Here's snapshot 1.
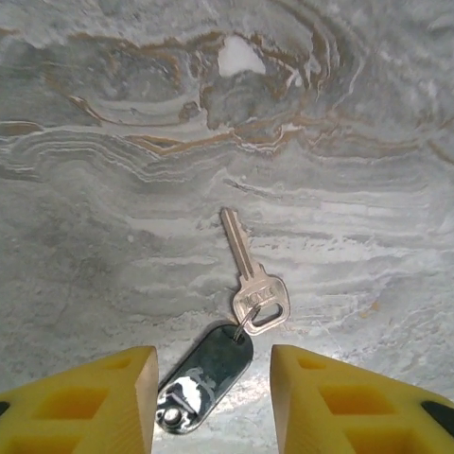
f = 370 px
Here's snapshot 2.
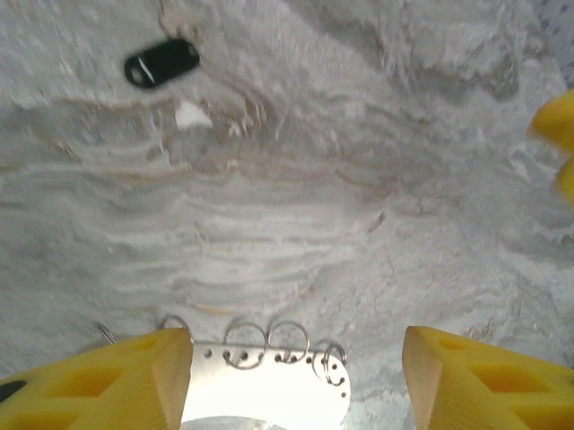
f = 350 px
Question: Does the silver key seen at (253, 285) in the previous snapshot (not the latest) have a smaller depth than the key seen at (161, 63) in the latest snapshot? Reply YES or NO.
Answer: YES

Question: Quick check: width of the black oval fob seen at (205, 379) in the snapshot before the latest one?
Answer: 2.3 cm

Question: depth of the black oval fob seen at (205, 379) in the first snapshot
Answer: 14.6 cm

